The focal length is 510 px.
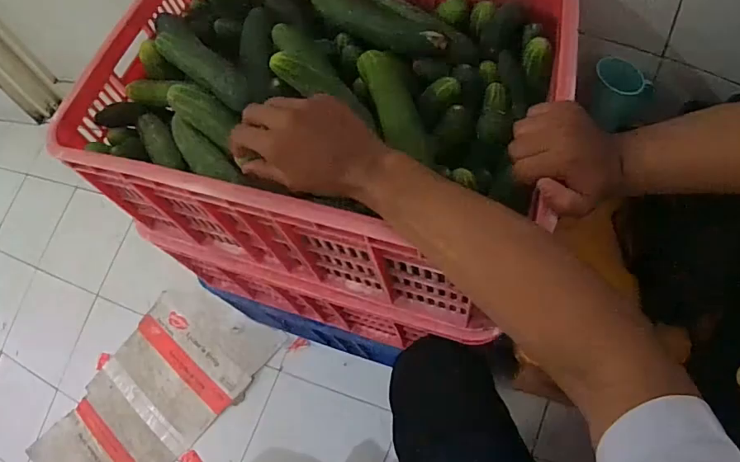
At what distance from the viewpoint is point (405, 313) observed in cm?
63.8

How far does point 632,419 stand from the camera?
235 mm

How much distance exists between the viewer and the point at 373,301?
662 mm

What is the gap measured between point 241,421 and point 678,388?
0.99 meters

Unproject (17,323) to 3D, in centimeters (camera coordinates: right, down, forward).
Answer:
(-106.9, 27.6, 126.3)

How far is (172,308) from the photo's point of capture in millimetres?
1235

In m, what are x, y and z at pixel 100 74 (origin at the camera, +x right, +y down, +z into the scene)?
(-0.363, -0.226, 0.608)

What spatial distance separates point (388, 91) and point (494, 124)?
0.424 ft

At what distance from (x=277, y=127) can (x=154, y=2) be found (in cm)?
42.1

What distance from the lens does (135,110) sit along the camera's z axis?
687 mm

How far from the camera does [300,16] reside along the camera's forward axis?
637mm

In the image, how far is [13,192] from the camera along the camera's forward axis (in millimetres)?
1487

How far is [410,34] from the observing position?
0.60m

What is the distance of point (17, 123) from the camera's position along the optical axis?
1.65 meters

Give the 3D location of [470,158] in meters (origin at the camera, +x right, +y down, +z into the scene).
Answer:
(0.115, -0.082, 0.566)
